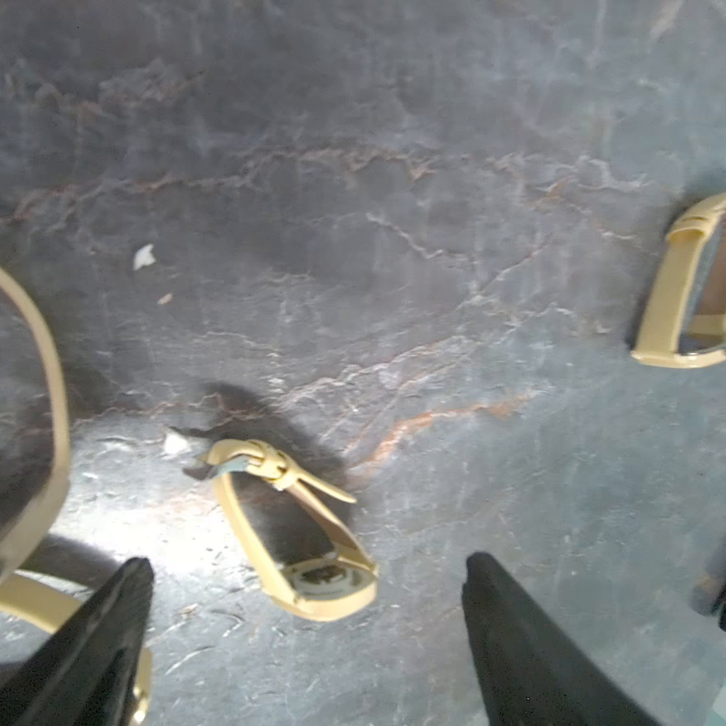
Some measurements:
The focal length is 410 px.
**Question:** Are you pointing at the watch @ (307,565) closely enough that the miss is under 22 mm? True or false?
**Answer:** False

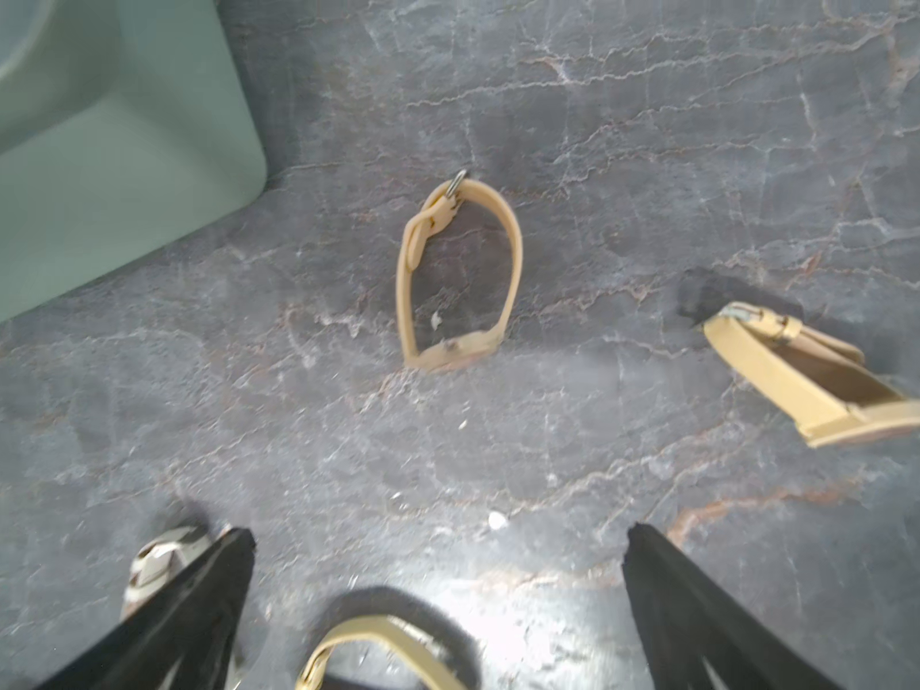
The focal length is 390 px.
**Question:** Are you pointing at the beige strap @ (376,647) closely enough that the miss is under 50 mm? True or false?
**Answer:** False

